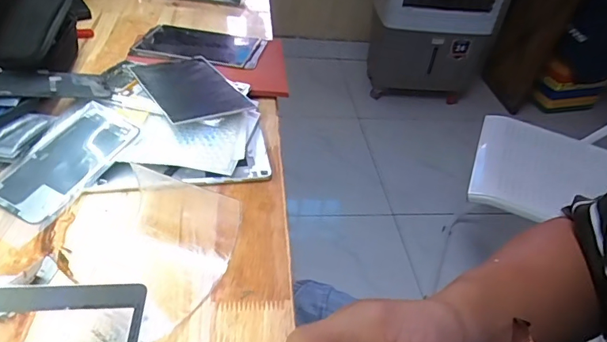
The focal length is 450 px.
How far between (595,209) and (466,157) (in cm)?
134.4

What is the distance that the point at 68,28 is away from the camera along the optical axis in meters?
0.644

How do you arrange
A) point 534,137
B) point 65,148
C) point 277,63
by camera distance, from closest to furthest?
point 65,148 < point 277,63 < point 534,137

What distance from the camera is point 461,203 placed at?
5.150ft

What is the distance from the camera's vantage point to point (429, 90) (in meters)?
1.918

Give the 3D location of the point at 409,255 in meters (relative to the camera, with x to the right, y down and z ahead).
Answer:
(0.328, 0.261, 1.416)

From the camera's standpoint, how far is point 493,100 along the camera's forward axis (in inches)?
65.95

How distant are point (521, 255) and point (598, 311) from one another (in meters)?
0.066

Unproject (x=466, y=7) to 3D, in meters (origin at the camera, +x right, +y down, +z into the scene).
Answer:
(0.531, -0.534, 1.492)

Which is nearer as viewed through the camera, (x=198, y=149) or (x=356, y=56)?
(x=198, y=149)

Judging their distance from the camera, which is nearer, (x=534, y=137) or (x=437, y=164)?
(x=534, y=137)

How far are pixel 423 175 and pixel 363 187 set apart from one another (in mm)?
236

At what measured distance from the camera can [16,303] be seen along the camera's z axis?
0.230 metres

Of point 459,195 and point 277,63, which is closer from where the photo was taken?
point 277,63

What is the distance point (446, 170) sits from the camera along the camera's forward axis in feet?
5.416

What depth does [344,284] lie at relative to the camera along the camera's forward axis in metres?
1.379

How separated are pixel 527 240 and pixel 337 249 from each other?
1.074 m

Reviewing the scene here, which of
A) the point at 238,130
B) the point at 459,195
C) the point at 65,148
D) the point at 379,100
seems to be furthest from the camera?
the point at 379,100

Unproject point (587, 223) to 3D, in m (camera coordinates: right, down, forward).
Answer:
(0.204, 0.038, 0.329)

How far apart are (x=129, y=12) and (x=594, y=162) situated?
107.5cm

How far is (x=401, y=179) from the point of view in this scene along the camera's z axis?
1699mm

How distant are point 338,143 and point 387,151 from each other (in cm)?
19.2

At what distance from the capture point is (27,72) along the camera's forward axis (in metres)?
0.560
